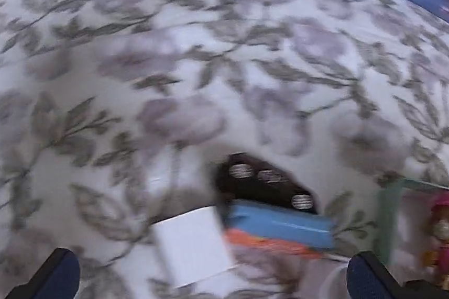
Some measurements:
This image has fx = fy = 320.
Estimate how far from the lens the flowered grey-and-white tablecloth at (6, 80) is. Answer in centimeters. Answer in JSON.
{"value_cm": 24.8}
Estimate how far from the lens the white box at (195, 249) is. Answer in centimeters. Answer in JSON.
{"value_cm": 18.9}
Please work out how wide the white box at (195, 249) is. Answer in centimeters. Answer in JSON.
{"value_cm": 4.1}
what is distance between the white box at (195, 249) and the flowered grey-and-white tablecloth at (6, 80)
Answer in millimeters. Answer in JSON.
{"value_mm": 226}
